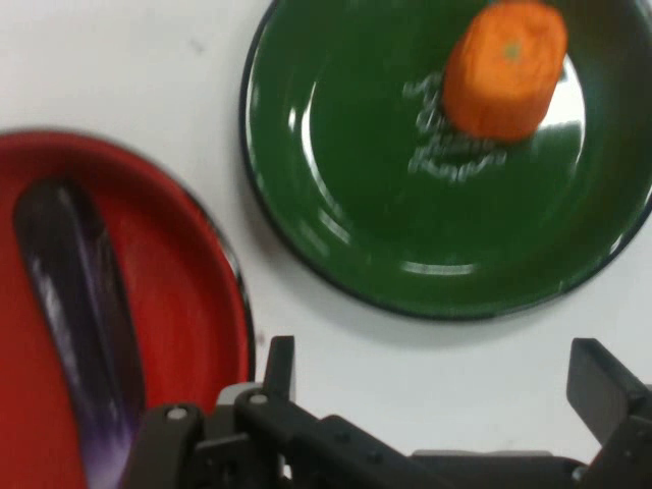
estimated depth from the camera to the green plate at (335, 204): 13 inches.
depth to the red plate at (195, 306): 13 inches.
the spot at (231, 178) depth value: 14 inches.
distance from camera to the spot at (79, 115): 14 inches.
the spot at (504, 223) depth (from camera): 13 inches.
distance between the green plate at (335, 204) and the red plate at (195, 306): 4 inches.
